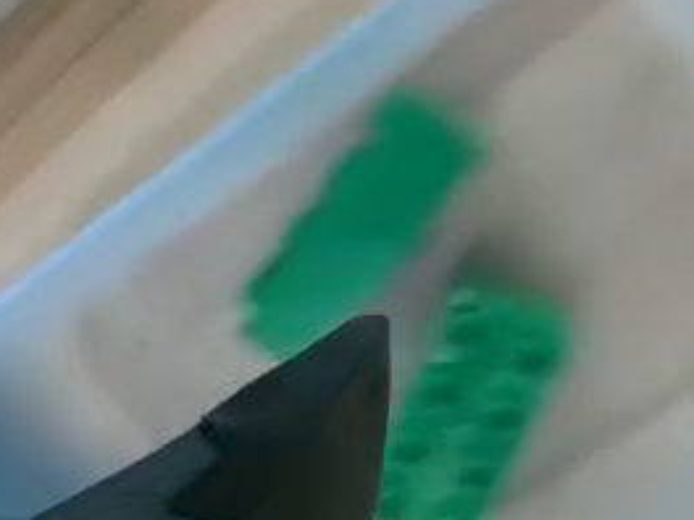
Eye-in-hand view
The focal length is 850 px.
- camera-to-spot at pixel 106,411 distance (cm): 23.4
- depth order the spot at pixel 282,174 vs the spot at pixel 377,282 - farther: spot at pixel 282,174
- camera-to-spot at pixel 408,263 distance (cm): 21.0
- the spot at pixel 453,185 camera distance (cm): 17.3
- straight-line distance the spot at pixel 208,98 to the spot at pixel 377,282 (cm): 6.4
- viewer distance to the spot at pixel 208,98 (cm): 20.8
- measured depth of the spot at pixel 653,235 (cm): 19.5
